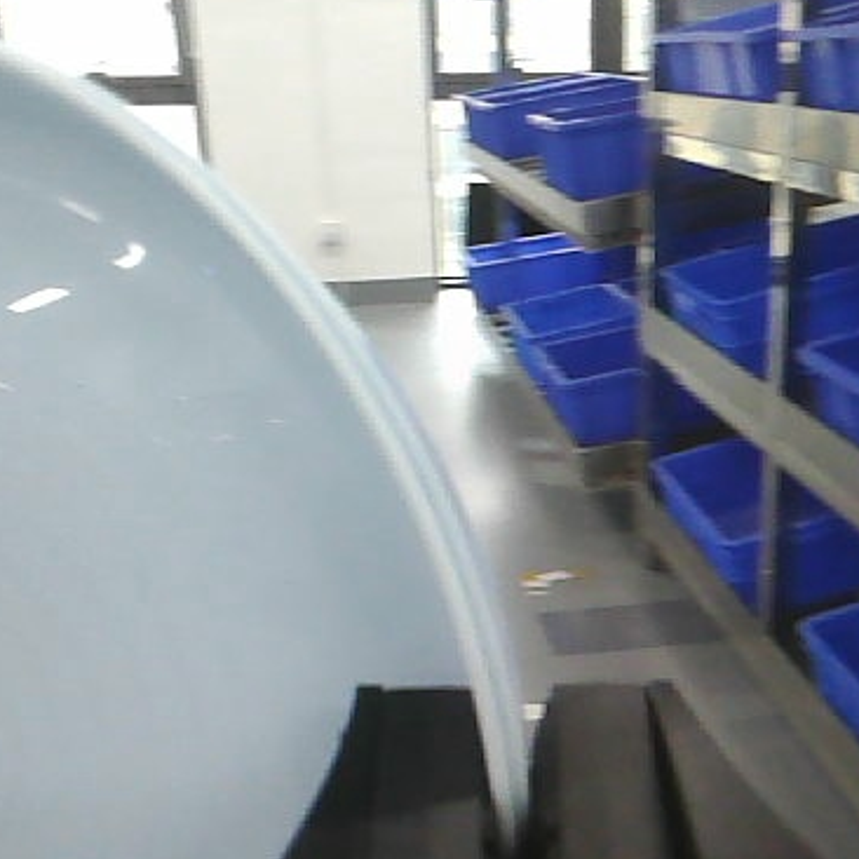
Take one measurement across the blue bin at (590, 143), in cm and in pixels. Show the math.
True span ~ 18.6 cm
Opposite edges: (586, 109), (597, 198)
Span in pixels = sqrt((597 - 586)**2 + (198 - 109)**2) = 90 px
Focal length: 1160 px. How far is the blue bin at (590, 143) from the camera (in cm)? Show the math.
Distance from the camera = focal length * true span / span in pixels = 1160 * 18.6 / 90 = 239.7 cm
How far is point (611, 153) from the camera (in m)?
2.484
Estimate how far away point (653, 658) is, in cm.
221.1
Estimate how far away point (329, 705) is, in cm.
13.8
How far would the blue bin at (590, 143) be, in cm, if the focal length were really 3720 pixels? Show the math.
Distance from the camera = focal length * true span / span in pixels = 3720 * 18.6 / 90 = 768.8 cm
